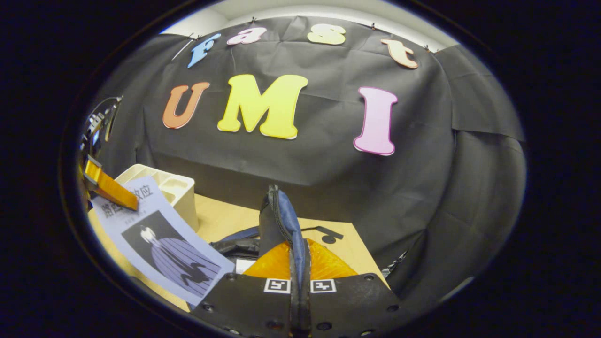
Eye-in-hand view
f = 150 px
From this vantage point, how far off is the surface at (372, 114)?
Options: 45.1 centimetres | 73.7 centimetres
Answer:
45.1 centimetres
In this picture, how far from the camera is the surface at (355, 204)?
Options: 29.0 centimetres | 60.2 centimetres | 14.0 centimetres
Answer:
60.2 centimetres
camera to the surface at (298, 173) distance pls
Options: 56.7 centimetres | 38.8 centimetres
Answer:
56.7 centimetres
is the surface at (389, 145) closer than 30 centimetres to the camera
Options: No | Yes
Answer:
No
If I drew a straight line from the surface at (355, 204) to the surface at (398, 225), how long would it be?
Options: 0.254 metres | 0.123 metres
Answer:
0.254 metres
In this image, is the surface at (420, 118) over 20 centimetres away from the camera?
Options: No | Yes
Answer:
Yes
